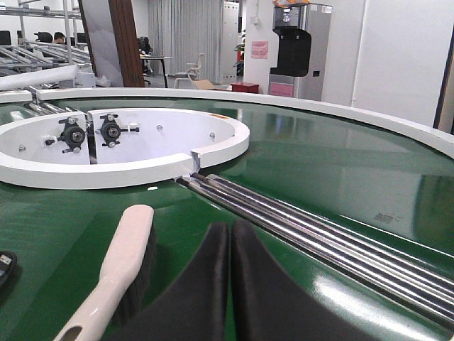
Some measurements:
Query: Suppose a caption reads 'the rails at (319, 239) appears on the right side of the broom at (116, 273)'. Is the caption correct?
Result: yes
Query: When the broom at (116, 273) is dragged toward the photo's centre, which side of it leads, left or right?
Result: right
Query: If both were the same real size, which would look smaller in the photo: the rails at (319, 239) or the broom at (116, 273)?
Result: the rails
